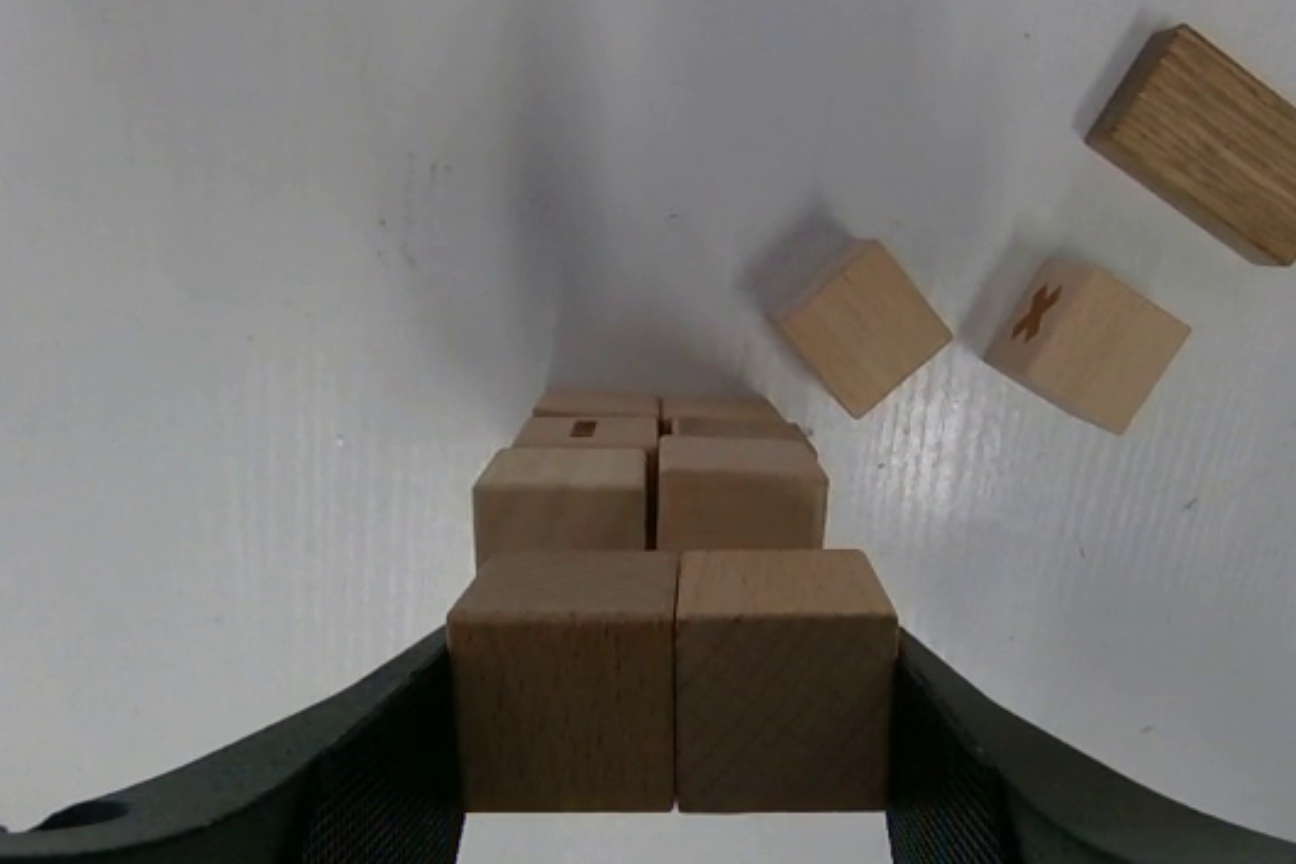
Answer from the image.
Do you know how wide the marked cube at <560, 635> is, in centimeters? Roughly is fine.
About 3 centimeters.
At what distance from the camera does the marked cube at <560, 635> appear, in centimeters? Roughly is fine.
About 13 centimeters.
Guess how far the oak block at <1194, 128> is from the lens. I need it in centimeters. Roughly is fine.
About 22 centimeters.
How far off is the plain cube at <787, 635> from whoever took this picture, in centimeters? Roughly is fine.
About 13 centimeters.
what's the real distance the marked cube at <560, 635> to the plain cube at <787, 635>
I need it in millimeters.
About 30 millimeters.
